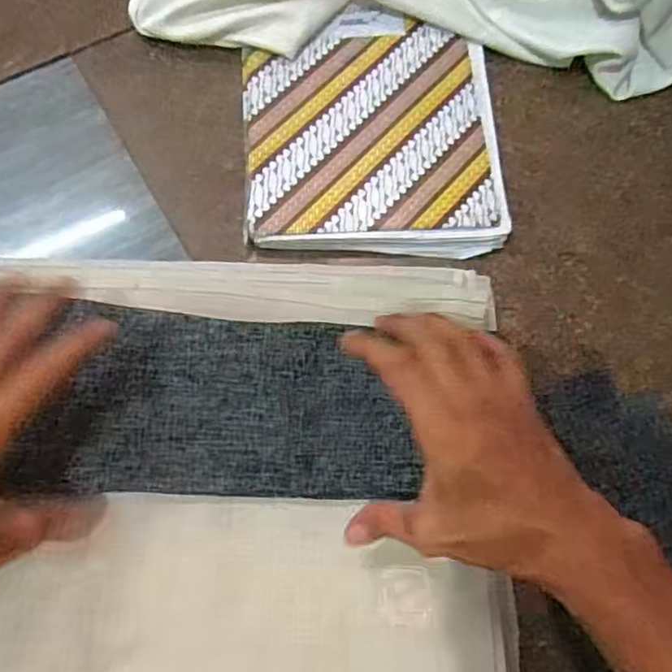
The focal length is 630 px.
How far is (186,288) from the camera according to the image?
451 millimetres

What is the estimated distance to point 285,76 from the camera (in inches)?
21.69

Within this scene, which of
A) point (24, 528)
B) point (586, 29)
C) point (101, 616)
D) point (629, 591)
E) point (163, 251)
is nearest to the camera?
point (629, 591)

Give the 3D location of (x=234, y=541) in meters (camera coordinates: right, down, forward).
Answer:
(-0.063, 0.128, 0.396)

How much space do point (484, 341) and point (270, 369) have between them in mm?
138

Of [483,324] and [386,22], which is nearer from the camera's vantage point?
[483,324]

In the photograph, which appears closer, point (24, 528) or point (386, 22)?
point (24, 528)

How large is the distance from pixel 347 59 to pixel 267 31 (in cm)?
7.6

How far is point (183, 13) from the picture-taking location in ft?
1.786

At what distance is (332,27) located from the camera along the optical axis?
57.2cm

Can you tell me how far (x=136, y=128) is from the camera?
54.5 centimetres

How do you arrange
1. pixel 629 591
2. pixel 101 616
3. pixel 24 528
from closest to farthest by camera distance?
pixel 629 591, pixel 24 528, pixel 101 616

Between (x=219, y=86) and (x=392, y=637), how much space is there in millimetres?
463

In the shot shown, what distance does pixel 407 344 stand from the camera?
1.176 feet

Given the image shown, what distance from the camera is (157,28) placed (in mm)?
550

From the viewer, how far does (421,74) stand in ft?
1.840

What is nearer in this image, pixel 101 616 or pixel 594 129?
pixel 101 616

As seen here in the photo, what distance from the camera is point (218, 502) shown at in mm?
403

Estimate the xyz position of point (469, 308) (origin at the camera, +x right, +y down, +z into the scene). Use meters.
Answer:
(0.092, -0.019, 0.434)

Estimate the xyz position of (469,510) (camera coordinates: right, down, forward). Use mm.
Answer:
(66, 86, 317)

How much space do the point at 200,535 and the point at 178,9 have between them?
0.442 meters

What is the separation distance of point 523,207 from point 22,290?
40.0cm

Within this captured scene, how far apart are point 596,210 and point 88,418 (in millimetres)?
447
